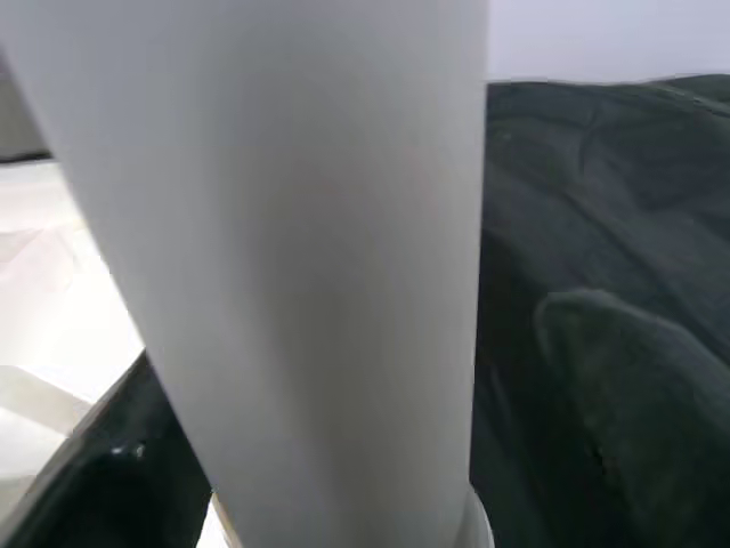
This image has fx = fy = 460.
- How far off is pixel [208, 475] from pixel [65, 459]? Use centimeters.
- 1.8 centimeters
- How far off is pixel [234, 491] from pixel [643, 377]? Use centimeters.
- 6.3 centimeters
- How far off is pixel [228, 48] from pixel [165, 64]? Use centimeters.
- 0.6 centimeters
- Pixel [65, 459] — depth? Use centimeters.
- 5.8 centimeters
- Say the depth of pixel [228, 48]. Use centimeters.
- 4.3 centimeters
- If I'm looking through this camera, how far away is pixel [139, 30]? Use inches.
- 1.4 inches
